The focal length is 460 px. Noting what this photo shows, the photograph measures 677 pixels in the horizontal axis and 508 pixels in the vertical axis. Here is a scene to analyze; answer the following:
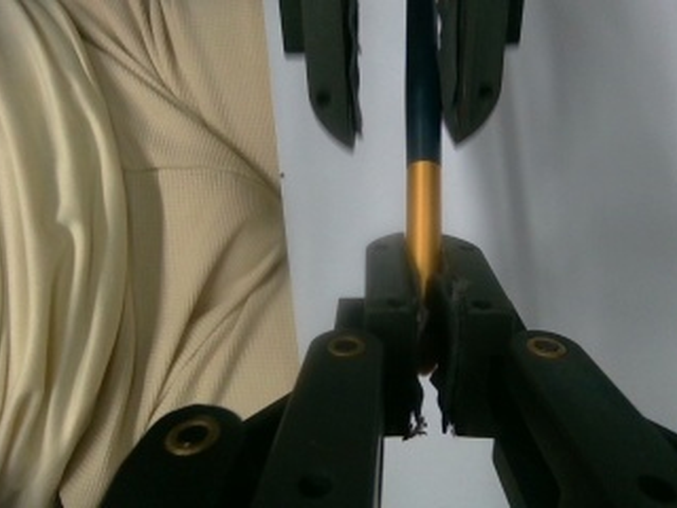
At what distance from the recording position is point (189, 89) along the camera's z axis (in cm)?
29.8

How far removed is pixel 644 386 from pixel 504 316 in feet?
0.54

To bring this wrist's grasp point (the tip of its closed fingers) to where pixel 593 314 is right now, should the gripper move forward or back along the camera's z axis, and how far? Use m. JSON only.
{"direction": "forward", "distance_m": 0.086}

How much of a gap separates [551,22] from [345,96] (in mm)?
189

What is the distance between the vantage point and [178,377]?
288 millimetres

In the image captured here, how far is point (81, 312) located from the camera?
25.1cm

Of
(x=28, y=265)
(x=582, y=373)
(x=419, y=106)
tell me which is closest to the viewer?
(x=582, y=373)

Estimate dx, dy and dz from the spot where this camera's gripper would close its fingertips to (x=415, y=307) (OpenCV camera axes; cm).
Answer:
(-0.4, 0.3, -3.4)

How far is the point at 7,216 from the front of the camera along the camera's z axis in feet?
0.78

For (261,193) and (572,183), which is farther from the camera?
(261,193)

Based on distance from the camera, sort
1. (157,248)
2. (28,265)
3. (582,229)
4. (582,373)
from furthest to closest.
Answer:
(157,248)
(28,265)
(582,229)
(582,373)

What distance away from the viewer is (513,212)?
209mm

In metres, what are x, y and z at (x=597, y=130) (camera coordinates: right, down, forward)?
(0.120, -0.058, 0.204)

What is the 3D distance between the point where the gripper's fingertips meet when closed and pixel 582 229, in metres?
0.13

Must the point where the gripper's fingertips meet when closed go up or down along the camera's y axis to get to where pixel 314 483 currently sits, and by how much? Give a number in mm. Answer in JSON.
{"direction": "down", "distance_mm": 18}

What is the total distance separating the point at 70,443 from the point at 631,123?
0.33 m

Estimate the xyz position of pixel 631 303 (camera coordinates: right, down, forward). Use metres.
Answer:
(0.130, 0.022, 0.194)

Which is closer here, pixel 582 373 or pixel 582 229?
pixel 582 373

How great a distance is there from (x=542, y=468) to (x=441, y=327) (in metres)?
0.03

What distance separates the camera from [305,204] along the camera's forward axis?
23.2cm

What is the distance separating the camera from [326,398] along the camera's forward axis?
6.1 centimetres

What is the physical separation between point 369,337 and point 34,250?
0.22 m

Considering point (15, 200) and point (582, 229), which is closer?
point (582, 229)

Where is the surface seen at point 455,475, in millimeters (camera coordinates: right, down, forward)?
(54, 101, 205)

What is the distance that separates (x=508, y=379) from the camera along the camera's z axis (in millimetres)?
70

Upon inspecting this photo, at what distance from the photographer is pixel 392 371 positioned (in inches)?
3.03
